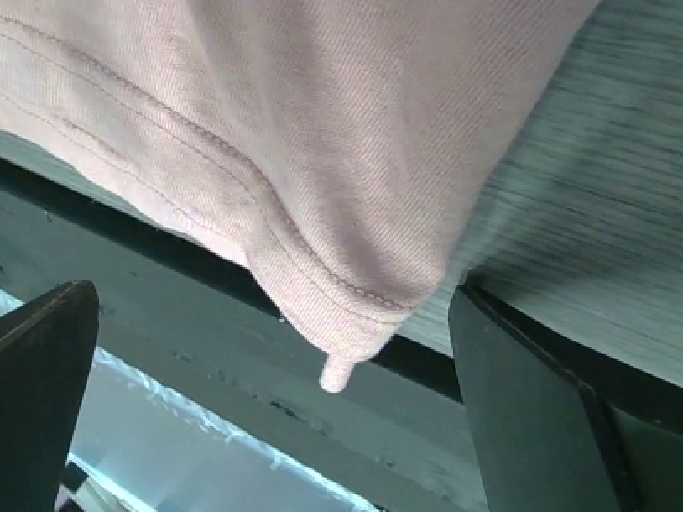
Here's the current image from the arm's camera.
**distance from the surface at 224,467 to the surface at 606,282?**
approx. 28.6 cm

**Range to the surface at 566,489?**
approx. 9.6 cm

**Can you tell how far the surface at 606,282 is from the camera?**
approx. 12.8 cm

